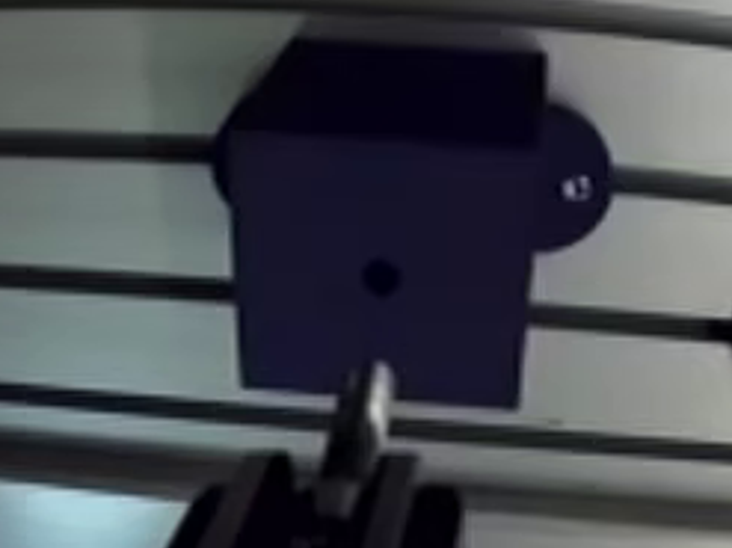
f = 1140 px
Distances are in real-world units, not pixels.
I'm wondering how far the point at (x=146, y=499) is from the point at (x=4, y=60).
Somewhere around 16.4cm.
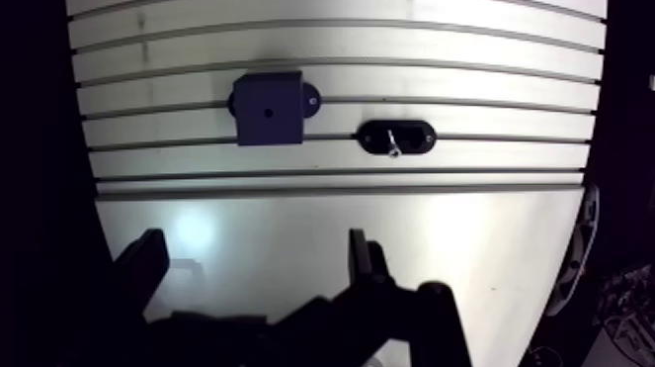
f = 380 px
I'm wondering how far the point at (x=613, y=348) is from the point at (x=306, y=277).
Somewhere around 250.3cm.
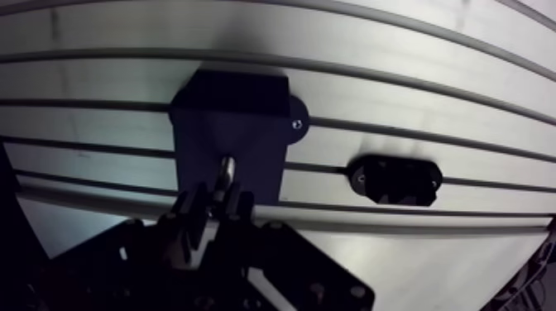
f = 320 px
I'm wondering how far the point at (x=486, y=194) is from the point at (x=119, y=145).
Somewhere around 42.0cm.
